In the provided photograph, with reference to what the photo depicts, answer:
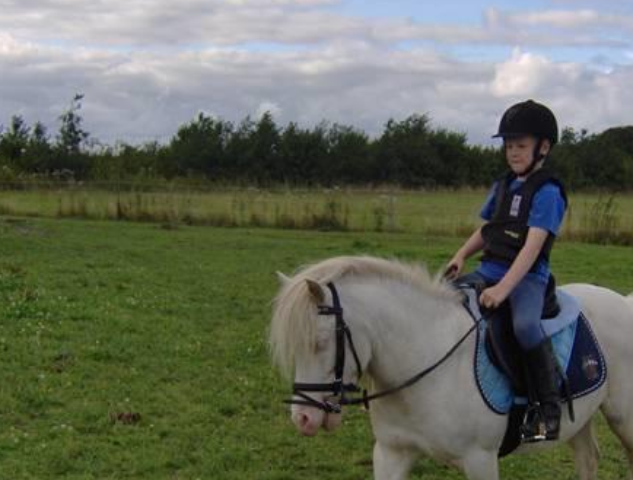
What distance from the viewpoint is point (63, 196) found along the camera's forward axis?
3368cm

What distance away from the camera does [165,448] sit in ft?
22.7

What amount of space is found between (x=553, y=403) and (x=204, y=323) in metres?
7.95

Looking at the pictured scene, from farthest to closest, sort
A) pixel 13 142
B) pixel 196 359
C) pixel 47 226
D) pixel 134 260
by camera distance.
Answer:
pixel 13 142
pixel 47 226
pixel 134 260
pixel 196 359

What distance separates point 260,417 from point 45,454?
2.06 m

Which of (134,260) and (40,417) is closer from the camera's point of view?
(40,417)

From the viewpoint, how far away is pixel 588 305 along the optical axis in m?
5.58

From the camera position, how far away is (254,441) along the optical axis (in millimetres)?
7342

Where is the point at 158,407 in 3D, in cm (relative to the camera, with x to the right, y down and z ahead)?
(-144, 153, 805)

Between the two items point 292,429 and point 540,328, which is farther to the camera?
point 292,429

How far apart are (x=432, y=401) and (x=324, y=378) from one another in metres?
0.68

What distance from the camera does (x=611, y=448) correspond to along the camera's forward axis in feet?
25.0

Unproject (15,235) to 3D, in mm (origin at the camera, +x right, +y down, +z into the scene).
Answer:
(-7900, -86, 23816)

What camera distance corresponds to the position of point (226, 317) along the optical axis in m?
12.8

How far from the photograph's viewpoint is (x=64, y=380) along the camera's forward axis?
8672 millimetres

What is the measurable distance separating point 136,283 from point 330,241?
11489mm

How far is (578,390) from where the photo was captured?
16.6 feet

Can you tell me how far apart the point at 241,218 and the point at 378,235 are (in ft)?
17.8

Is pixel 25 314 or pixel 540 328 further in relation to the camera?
pixel 25 314

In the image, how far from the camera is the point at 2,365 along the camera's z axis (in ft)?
29.3

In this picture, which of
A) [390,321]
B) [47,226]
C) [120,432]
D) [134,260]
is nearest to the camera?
[390,321]

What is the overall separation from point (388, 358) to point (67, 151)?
58.2 meters

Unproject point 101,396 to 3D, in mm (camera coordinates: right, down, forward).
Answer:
(-2007, 1464, 8295)
